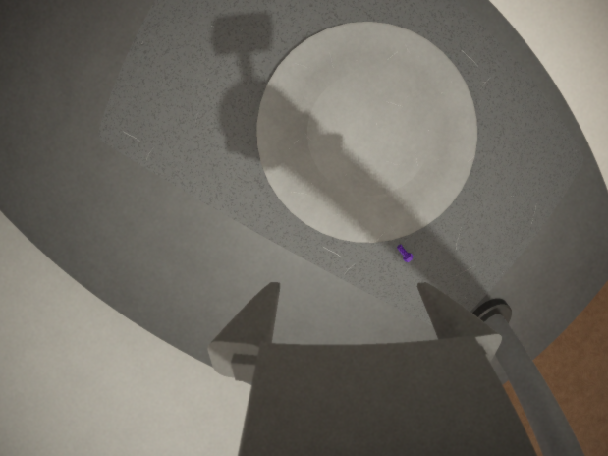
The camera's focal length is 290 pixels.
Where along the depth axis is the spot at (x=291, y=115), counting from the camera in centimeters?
31.0

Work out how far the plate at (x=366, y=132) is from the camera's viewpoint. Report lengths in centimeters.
32.1

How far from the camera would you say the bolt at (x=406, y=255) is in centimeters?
38.2

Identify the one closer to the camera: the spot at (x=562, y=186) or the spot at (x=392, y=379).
spot at (x=392, y=379)

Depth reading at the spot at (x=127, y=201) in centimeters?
36.9

